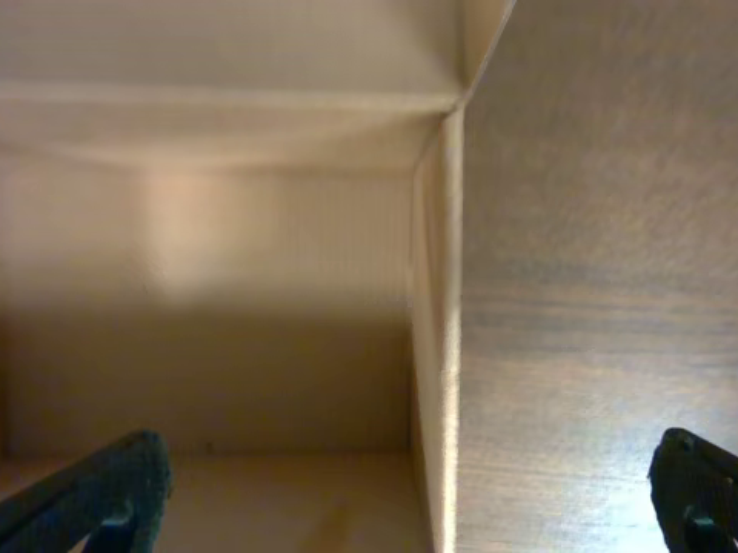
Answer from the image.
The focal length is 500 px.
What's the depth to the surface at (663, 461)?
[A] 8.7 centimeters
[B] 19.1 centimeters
[A] 8.7 centimeters
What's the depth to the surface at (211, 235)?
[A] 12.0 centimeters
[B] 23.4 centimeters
[B] 23.4 centimeters
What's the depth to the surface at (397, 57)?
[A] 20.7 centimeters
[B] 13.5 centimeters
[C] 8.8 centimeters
[B] 13.5 centimeters
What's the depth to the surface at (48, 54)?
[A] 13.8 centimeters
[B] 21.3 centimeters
[A] 13.8 centimeters
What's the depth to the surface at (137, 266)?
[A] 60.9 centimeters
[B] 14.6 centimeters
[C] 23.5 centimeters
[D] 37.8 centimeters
[C] 23.5 centimeters
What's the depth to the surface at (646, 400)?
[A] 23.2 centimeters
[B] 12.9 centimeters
[A] 23.2 centimeters
